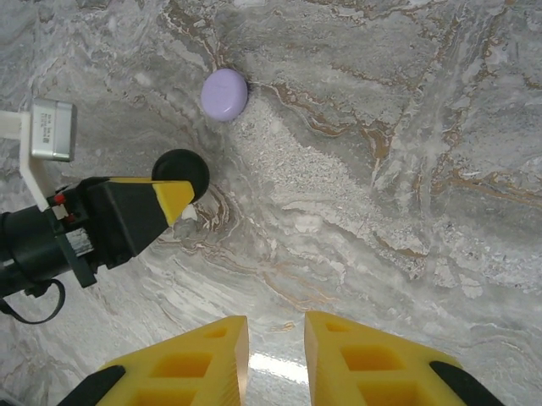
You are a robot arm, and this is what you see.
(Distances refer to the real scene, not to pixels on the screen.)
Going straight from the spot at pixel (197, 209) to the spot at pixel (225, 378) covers 0.287 m.
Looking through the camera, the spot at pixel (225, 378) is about 0.061 m away.
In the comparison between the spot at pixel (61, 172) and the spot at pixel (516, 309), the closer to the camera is the spot at pixel (516, 309).
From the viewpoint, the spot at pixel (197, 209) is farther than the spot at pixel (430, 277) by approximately 0.108 m.
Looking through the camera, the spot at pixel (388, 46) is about 0.255 m away.
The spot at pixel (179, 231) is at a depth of 0.349 m.
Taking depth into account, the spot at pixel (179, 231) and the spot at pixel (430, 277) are 0.241 m apart.
